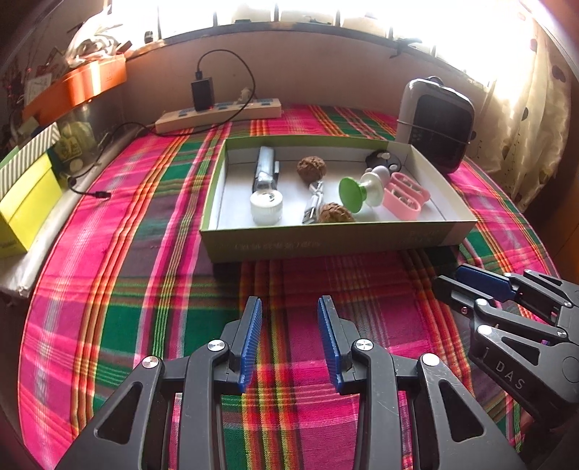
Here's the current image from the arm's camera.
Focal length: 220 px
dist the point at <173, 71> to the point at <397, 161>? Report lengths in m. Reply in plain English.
Roughly 0.508 meters in a straight line.
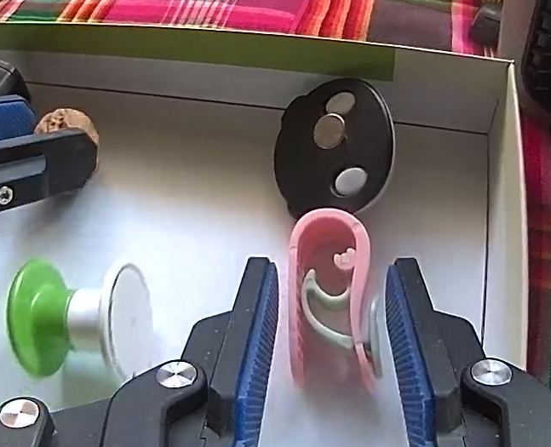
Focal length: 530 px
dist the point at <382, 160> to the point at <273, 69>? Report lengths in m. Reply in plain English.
Roughly 0.053 meters in a straight line.
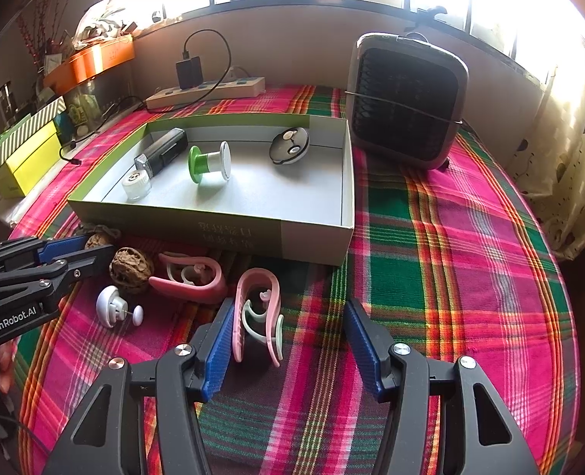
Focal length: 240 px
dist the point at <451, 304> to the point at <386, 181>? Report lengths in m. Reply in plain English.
Roughly 0.122 meters in a straight line.
